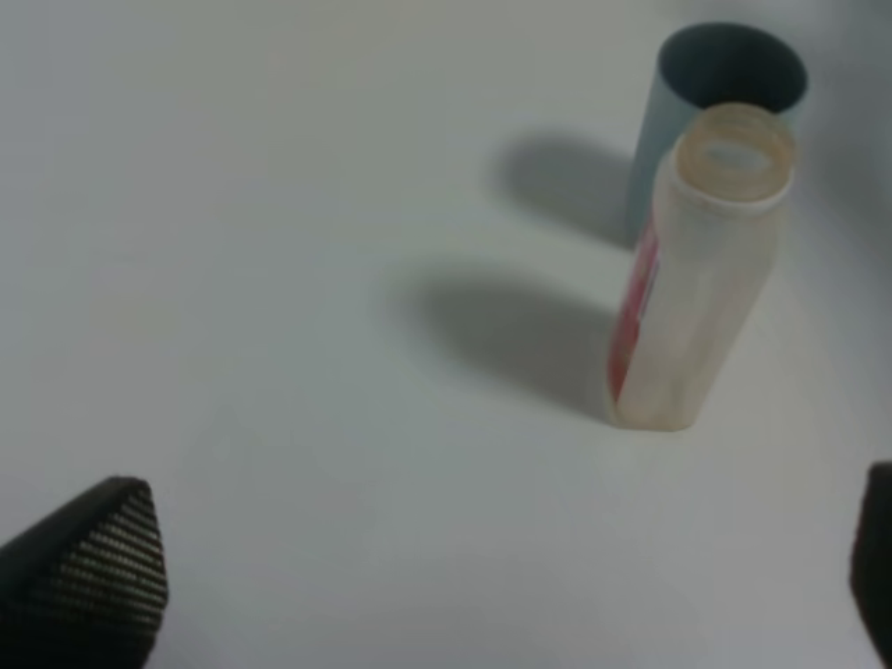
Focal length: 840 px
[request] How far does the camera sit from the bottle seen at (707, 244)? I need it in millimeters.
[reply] The depth is 309 mm.
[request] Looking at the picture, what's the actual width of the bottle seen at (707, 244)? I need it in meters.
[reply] Approximately 0.049 m.
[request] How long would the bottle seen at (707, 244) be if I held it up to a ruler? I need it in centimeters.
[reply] 14.6 cm end to end.
